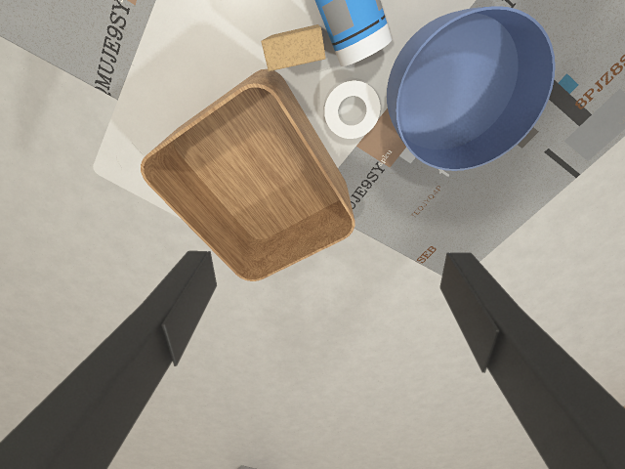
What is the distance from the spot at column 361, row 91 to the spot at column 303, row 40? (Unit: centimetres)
10.9
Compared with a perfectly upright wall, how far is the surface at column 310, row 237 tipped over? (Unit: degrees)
0
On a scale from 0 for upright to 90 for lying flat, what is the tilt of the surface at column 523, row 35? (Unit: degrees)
2
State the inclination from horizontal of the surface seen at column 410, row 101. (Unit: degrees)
0
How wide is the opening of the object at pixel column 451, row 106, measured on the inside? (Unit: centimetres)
14.4
